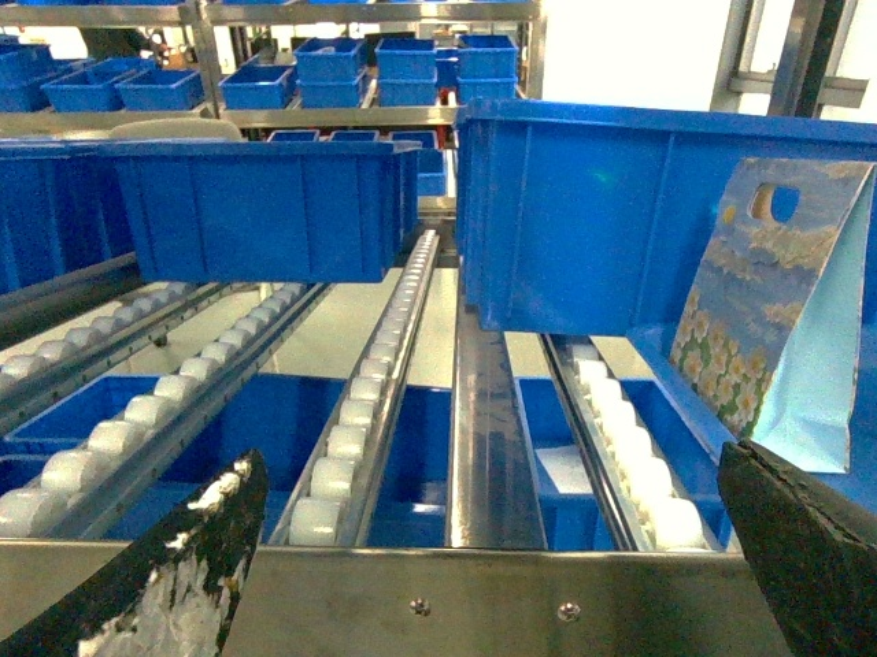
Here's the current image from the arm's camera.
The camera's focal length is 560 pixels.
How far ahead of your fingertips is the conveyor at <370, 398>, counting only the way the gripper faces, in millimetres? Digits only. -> 248
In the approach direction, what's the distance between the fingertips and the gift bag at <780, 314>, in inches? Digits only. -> 6.5
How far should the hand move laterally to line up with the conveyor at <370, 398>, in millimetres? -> left: 67
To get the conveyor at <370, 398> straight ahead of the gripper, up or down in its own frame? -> down
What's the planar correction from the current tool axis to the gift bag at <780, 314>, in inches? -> right: 6.1, down: 2.3
